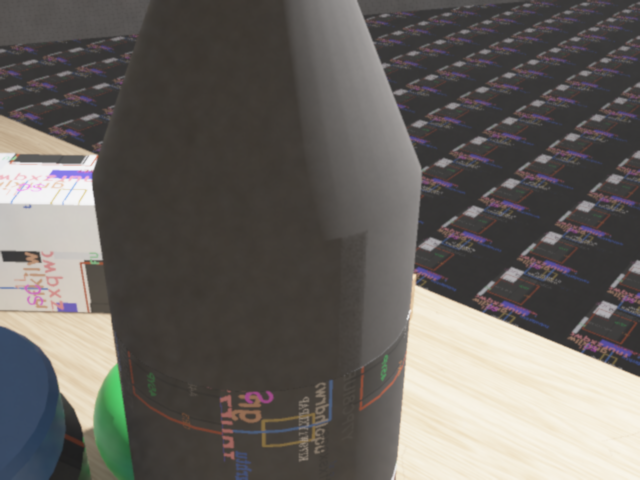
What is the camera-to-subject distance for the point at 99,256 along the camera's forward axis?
0.430 metres

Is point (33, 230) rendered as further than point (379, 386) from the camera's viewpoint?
Yes

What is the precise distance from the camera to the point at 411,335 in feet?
1.432

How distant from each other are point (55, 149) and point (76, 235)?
0.252 meters

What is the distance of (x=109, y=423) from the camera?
30.5cm

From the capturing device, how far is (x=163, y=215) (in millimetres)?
154

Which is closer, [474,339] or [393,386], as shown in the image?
[393,386]

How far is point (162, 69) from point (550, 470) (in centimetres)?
27.6

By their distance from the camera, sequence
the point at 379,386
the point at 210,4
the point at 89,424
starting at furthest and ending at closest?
the point at 89,424 > the point at 379,386 > the point at 210,4

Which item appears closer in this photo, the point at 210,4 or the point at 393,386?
the point at 210,4

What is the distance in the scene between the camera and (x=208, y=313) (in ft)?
0.526

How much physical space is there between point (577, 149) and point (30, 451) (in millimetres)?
2187

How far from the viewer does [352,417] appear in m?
0.183

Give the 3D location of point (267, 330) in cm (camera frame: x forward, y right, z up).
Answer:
(16.2, -1.1, -1.9)

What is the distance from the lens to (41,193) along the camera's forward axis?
0.423 meters

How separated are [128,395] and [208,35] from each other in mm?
92

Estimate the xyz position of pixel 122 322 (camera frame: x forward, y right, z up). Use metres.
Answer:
(0.178, -0.045, -0.019)

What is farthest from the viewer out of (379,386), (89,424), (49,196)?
(49,196)

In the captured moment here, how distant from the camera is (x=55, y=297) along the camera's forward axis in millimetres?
444

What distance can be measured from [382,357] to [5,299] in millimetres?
327

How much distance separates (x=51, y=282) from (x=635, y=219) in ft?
5.455

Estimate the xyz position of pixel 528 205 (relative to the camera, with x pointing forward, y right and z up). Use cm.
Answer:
(189.6, 50.2, 8.3)

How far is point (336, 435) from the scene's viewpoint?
7.18 inches
